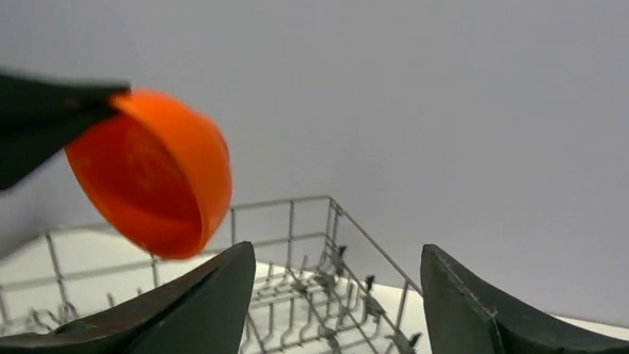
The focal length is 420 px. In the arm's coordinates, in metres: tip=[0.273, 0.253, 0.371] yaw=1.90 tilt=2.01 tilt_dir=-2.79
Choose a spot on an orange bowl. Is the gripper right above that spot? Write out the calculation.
Orange bowl: at (152, 165)
Where the gripper would land: below the picture
Offset right in the picture ~ -0.127 m
Offset up in the picture ~ 0.135 m
Picture right, in the arm's axes = (cos(yaw), sin(yaw)) = (cos(1.90), sin(1.90)) = (-0.323, 0.946)
Picture up, in the arm's axes = (-sin(yaw), cos(yaw)) = (-0.946, -0.323)
Move = offset right * picture right + offset up * picture up = -0.127 * (-0.323, 0.946) + 0.135 * (-0.946, -0.323) = (-0.087, -0.164) m
Target = tip + move = (0.273, 0.253) + (-0.087, -0.164) = (0.186, 0.089) m
Distance to move = sqrt((-0.087)**2 + (-0.164)**2) = 0.186 m
Lined up (within 0.02 m)? 0.186 >= 0.02, so no
